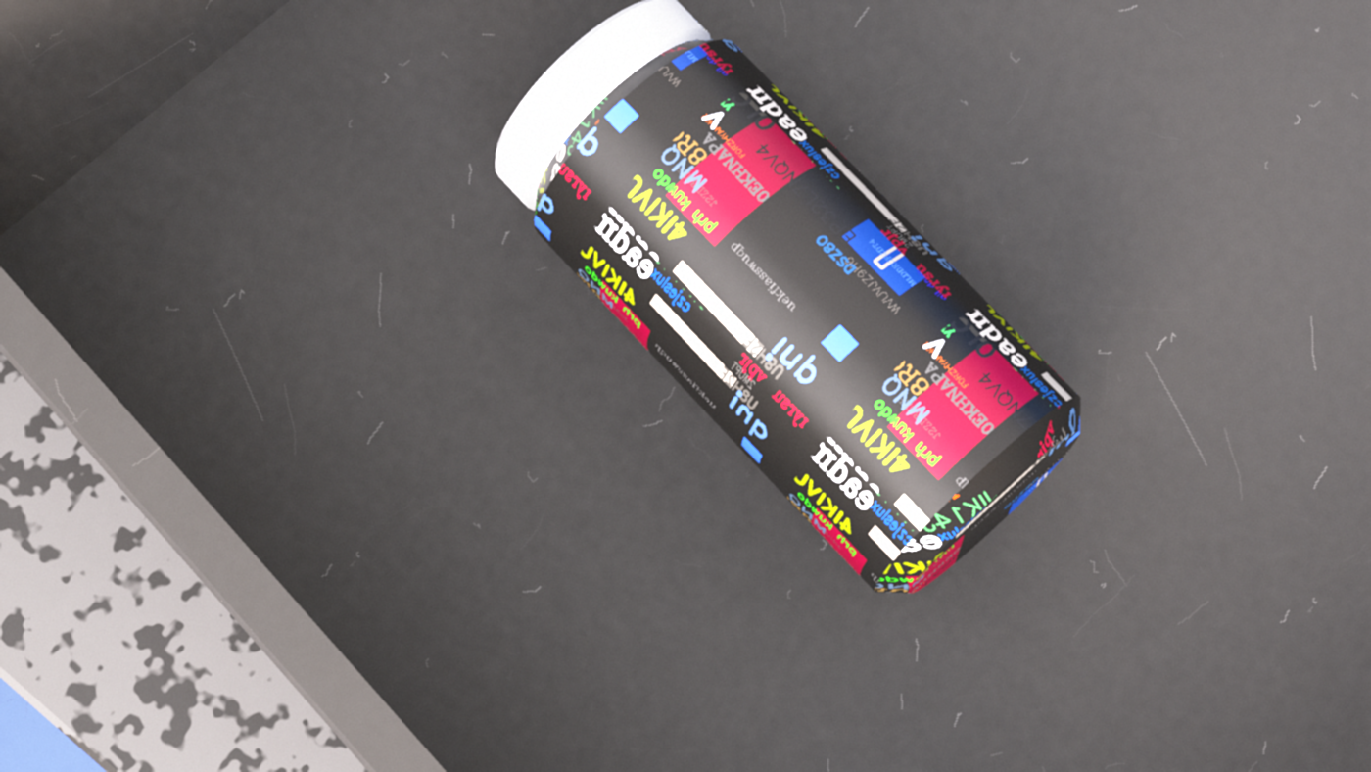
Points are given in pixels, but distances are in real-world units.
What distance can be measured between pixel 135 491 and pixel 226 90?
0.182m

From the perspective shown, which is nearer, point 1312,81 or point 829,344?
point 829,344

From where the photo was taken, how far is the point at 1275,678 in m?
0.717

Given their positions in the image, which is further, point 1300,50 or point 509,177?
point 1300,50

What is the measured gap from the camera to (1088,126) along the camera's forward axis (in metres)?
0.758

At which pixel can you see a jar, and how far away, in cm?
(785, 294), 67.4 cm

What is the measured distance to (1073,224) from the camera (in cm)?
75.0

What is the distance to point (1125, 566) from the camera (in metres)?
0.725

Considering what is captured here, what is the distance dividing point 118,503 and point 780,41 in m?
0.214

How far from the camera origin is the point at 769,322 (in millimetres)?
675

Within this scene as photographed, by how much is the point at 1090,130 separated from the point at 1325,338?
0.083 meters

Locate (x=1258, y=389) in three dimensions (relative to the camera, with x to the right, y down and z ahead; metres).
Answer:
(0.149, 0.001, 0.738)

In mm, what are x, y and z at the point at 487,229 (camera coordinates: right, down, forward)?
(-52, -41, 750)

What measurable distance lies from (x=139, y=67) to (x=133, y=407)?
0.088 meters

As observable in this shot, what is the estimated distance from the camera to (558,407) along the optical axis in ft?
2.419

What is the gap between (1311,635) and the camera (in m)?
0.720

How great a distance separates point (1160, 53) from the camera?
0.763m
